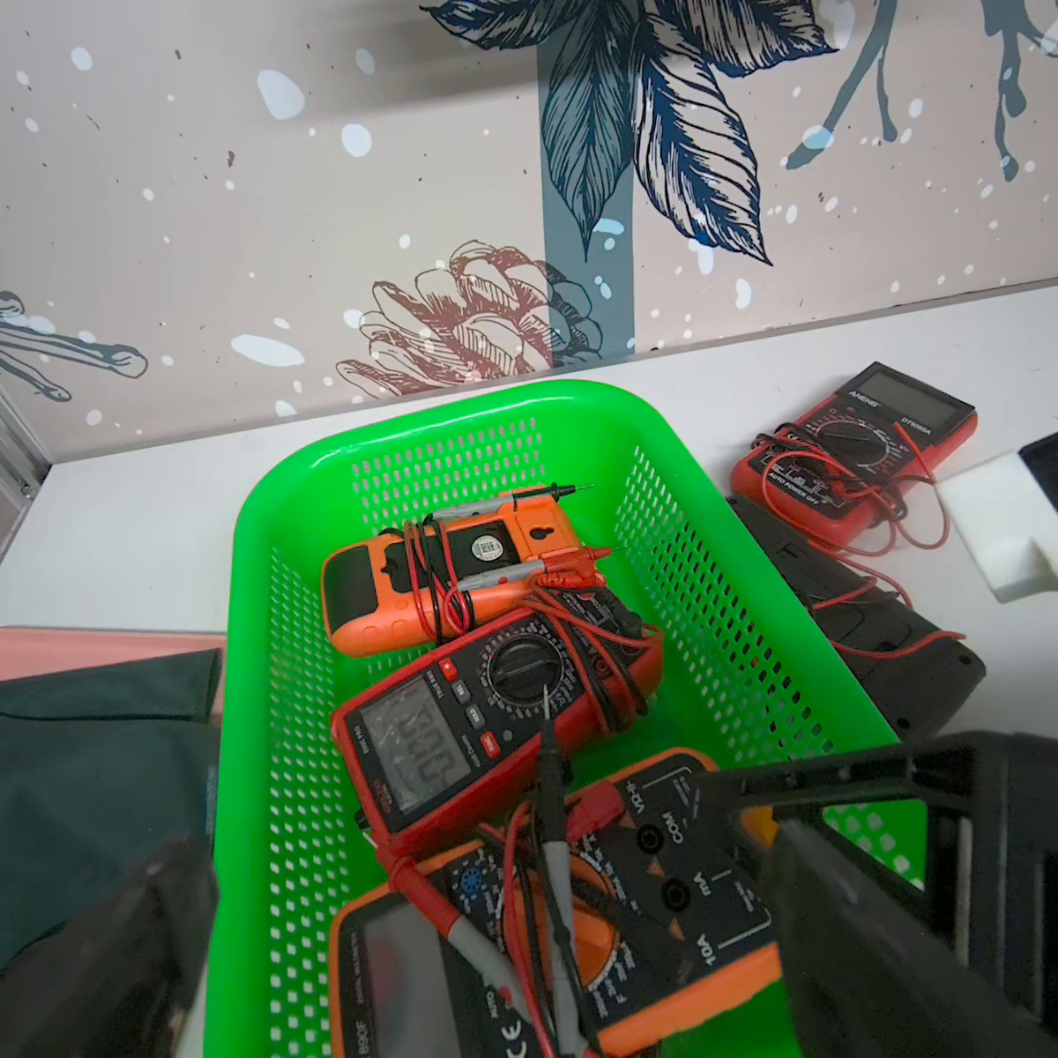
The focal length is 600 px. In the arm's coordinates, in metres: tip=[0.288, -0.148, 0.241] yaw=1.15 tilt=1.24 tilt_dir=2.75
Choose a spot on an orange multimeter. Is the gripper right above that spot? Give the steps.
Orange multimeter: at (496, 534)
Where the gripper would land: (522, 981)
Offset right in the image ≈ -0.011 m
Offset up in the image ≈ 0.237 m
Image right, in the arm's axes = (cos(yaw), sin(yaw)) = (cos(1.15), sin(1.15)) = (0.408, 0.913)
Image up, in the arm's axes = (-sin(yaw), cos(yaw)) = (-0.913, 0.408)
Move = offset right × image right + offset up × image up = -0.011 × (0.408, 0.913) + 0.237 × (-0.913, 0.408) = (-0.221, 0.087) m
Goal = tip + move = (0.288, -0.148) + (-0.221, 0.087) = (0.067, -0.061) m
Length of the move = √((-0.221)² + 0.087²) = 0.238 m
Lined up (within 0.02 m)? 0.238 ≥ 0.02, so no
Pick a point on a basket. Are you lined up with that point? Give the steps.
Basket: at (761, 696)
Where the gripper would land: (522, 981)
Offset right in the image ≈ 0.115 m
Offset up in the image ≈ 0.110 m
Image right, in the arm's axes = (cos(yaw), sin(yaw)) = (cos(1.15), sin(1.15)) = (0.408, 0.913)
Image up, in the arm's axes = (-sin(yaw), cos(yaw)) = (-0.913, 0.408)
Move = offset right × image right + offset up × image up = 0.115 × (0.408, 0.913) + 0.110 × (-0.913, 0.408) = (-0.054, 0.150) m
Goal = tip + move = (0.288, -0.148) + (-0.054, 0.150) = (0.234, 0.002) m
Length of the move = √((-0.054)² + 0.150²) = 0.159 m
Lined up (within 0.02 m)? 0.159 ≥ 0.02, so no
